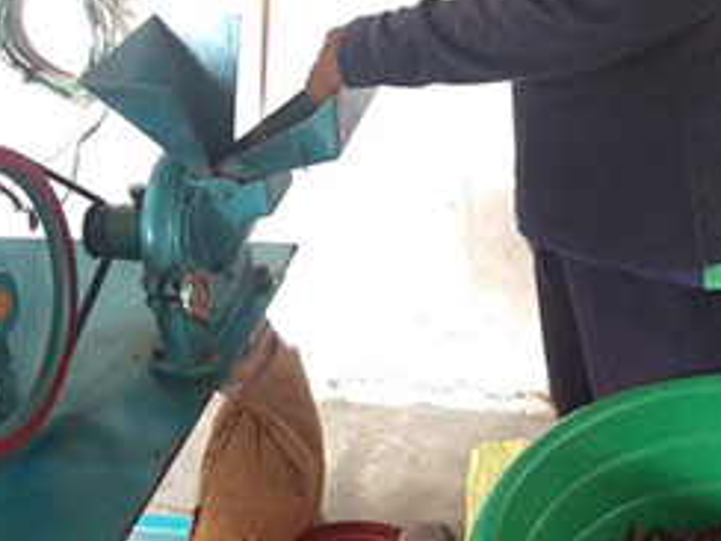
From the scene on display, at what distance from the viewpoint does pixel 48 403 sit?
49.3 inches

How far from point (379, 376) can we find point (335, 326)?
18cm

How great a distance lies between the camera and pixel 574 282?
4.62 feet

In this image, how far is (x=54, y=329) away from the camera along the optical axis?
1.25 metres

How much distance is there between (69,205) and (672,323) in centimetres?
155

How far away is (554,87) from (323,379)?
57.3 inches

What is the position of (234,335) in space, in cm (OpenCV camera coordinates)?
(-18, 9, 145)

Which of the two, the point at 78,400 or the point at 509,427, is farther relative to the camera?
the point at 509,427

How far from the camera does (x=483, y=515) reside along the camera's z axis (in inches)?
34.6

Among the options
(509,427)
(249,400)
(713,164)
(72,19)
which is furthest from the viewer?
(509,427)

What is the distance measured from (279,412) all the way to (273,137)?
0.54m

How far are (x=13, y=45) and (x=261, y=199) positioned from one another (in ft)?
3.51

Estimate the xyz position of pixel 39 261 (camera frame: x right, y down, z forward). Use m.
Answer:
(-0.51, -0.01, 1.61)

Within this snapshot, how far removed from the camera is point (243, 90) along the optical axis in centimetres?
205

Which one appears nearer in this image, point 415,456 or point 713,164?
point 713,164

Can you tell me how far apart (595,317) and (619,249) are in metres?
0.14

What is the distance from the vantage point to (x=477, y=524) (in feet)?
2.87

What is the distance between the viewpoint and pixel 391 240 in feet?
7.76

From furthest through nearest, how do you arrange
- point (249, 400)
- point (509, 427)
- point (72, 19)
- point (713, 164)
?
point (509, 427) > point (72, 19) > point (249, 400) > point (713, 164)

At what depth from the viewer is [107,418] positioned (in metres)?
1.32

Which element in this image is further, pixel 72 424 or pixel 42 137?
pixel 42 137

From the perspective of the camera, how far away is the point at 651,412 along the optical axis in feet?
3.22

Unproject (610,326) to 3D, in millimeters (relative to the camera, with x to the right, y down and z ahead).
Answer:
(322, 74, 1391)
